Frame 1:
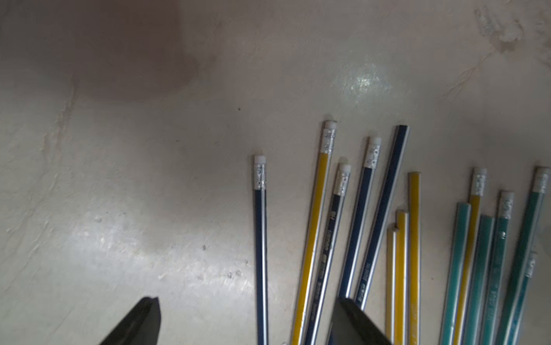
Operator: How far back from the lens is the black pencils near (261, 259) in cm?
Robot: ~15.9 centimeters.
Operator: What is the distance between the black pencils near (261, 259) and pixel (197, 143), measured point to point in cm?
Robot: ~7.6 centimeters.
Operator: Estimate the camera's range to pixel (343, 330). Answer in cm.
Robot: ~9.1 centimeters.
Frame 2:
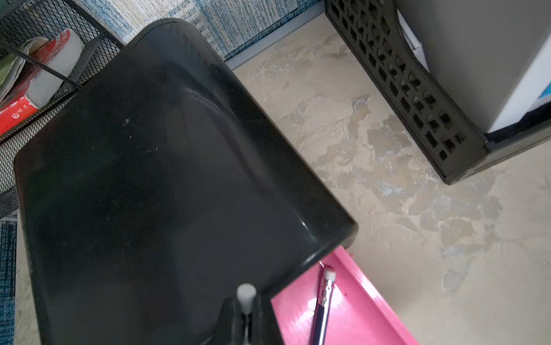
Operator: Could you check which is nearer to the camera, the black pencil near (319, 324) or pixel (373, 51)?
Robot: The black pencil near (319, 324).
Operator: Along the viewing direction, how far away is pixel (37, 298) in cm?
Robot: ~14.6 centimeters.
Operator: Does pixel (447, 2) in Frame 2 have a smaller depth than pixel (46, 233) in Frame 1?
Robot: No.
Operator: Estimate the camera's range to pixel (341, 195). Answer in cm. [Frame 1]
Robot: ~17.0 centimeters.
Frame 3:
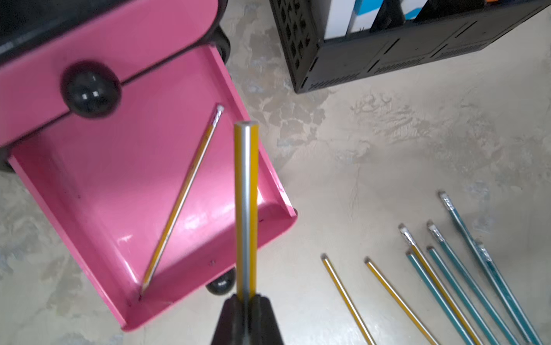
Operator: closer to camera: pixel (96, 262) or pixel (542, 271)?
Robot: Pixel (96, 262).
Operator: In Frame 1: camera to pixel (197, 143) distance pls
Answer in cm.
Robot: ~14.0 centimeters.
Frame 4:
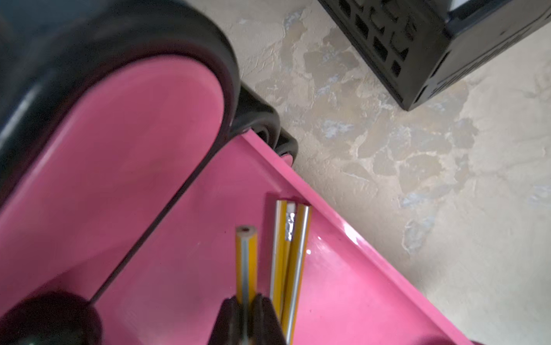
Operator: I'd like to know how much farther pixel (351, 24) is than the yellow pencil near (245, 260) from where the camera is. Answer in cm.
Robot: ~11.8 centimeters.
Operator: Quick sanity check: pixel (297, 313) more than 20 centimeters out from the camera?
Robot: No.
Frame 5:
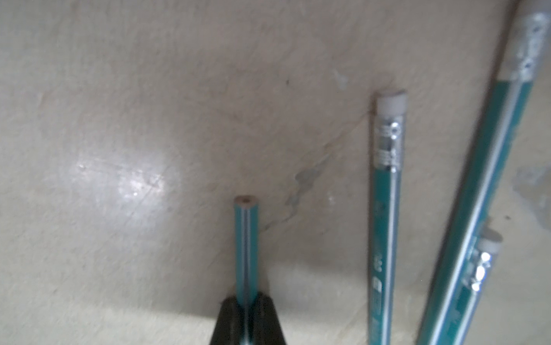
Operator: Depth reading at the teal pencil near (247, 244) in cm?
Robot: ~7.5 centimeters.
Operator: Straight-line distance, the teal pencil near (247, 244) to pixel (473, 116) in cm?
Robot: ~6.6 centimeters.
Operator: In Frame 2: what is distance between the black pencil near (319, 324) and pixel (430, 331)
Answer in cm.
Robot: ~15.6 centimeters.
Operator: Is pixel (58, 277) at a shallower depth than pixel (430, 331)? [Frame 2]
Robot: Yes.
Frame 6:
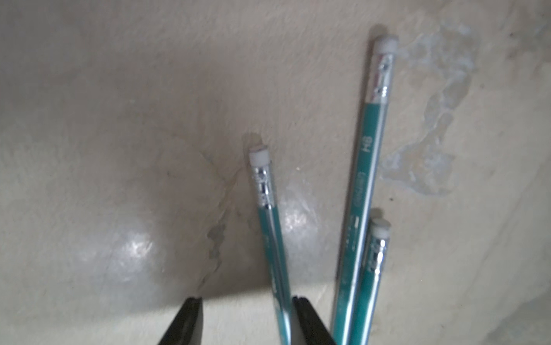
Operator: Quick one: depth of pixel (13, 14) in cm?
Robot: ~6.0 centimeters.
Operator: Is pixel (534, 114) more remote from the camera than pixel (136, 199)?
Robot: Yes.
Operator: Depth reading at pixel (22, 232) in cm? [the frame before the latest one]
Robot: ~6.9 centimeters.
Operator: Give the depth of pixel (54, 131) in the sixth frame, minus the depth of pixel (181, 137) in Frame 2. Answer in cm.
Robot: -7.5 centimeters.
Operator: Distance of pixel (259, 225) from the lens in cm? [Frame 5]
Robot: ~7.5 centimeters.
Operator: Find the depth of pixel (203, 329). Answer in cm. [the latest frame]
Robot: ~10.0 centimeters.
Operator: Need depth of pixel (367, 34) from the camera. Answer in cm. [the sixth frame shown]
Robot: ~8.1 centimeters.
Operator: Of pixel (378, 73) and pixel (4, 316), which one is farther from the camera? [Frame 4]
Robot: Pixel (378, 73).
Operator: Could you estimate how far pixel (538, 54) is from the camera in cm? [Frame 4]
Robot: ~18.1 centimeters.
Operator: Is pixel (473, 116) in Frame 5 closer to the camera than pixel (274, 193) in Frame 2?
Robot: Yes.
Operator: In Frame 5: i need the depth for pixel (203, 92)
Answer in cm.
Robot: ~6.0 centimeters.
